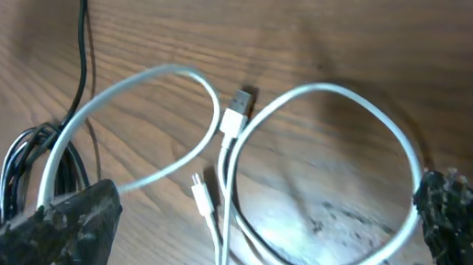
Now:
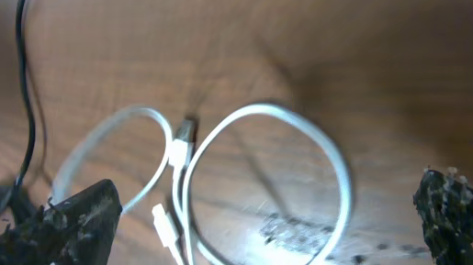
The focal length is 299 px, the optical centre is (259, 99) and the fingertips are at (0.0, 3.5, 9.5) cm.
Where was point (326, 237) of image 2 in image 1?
[383, 239]
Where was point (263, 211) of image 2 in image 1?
[315, 198]
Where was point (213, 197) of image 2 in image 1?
[260, 174]
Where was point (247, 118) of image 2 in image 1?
[308, 96]
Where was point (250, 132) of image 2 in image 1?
[311, 111]
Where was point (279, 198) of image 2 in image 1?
[335, 187]
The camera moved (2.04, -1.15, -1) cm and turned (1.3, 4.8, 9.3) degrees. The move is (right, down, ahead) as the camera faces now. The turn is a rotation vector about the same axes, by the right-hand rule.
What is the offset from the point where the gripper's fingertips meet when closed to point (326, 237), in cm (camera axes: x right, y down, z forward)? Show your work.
Same point in image 1: (383, 239)
Lens distortion: small
Corrected for the turn = (383, 239) rotated by (-1.3, -4.8, -9.3) degrees = (376, 223)
Shift in x = 376 - 326 = 50 px
Pixels from centre = 376 - 259 = 117 px
Depth = (focal length * move right - pixels from centre * move ahead) / shift = (299 * 2.04 - 117 * (-1)) / 50 = (609.96 - (-117)) / 50 = 726.96 / 50 = 14.5 cm
Right of the camera = (x - centre x) * depth / focal length = (326 - 259) * 14.5 / 299 = 3.2 cm
Down from the camera = (y - centre y) * depth / focal length = (237 - 99) * 14.5 / 299 = 6.7 cm
Offset = (right, down, depth) - fingertips = (3.2, 6.7, 14.5) - (0.0, 3.5, 9.5) = (3.2, 3.2, 5.0) cm
Between the fingers? no
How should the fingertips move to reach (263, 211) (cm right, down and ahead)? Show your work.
Same point in image 1: (315, 198)
Lens distortion: small
Corrected for the turn = (315, 198) rotated by (-1.3, -4.8, -9.3) degrees = (305, 196)
Shift in x = 305 - 263 = 42 px
Pixels from centre = 305 - 259 = 46 px
Depth = (focal length * move right - pixels from centre * move ahead) / shift = (299 * 2.04 - 46 * (-1)) / 42 = (609.96 - (-46)) / 42 = 655.96 / 42 = 15.6 cm
Right of the camera = (x - centre x) * depth / focal length = (263 - 259) * 15.6 / 299 = 0.2 cm
Down from the camera = (y - centre y) * depth / focal length = (211 - 99) * 15.6 / 299 = 5.8 cm
Offset = (right, down, depth) - fingertips = (0.2, 5.8, 15.6) - (0.0, 3.5, 9.5) = (0.2, 2.3, 6.1) cm
Between the fingers? no
